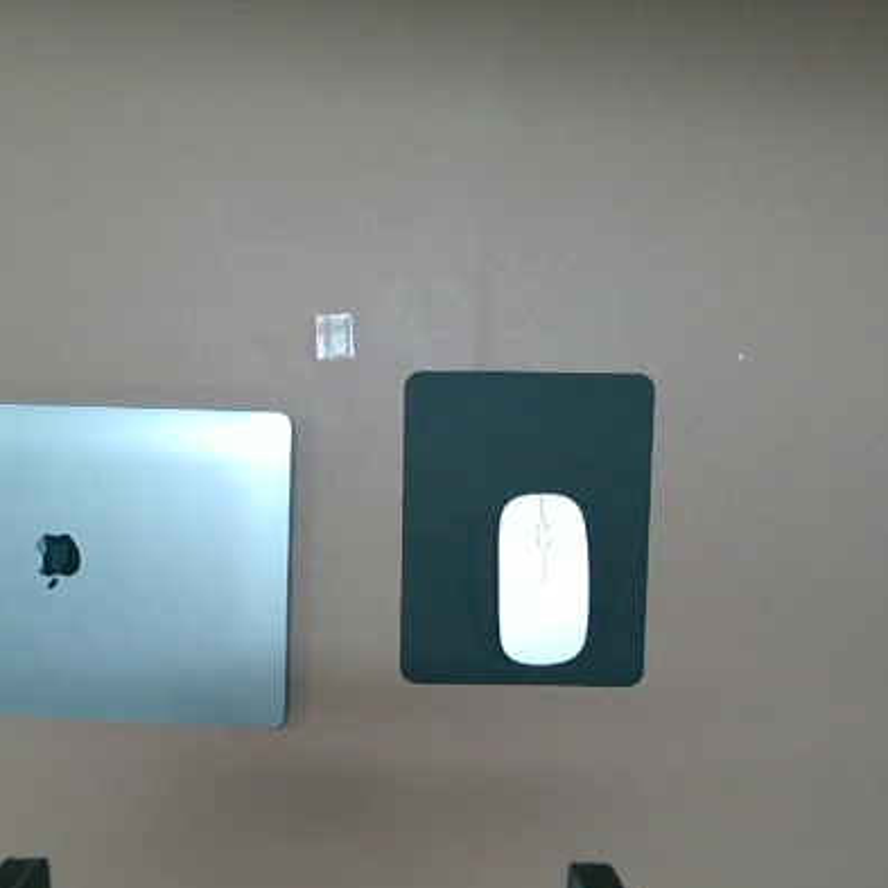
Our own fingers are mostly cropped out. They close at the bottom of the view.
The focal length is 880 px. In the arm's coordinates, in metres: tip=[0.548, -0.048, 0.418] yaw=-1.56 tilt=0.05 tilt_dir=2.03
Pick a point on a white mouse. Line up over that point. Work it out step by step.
White mouse: pixel (543, 525)
Where the gripper would land: (381, 576)
Error right in the picture ~ 0.106 m
Error up in the picture ~ 0.033 m
Picture right, in the arm's axes = (cos(yaw), sin(yaw)) = (cos(-1.56), sin(-1.56)) = (0.011, -1.000)
Picture up, in the arm's axes = (-sin(yaw), cos(yaw)) = (1.000, 0.011)
Move = error right * picture right + error up * picture up = 0.106 * (0.011, -1.000) + 0.033 * (1.000, 0.011) = (0.034, -0.106) m
New position = tip + move = (0.548, -0.048) + (0.034, -0.106) = (0.582, -0.154) m
Distance to move = sqrt(0.034**2 + (-0.106)**2) = 0.111 m
Lined up to begin with (within 0.02 m)? 0.111 >= 0.02, so no
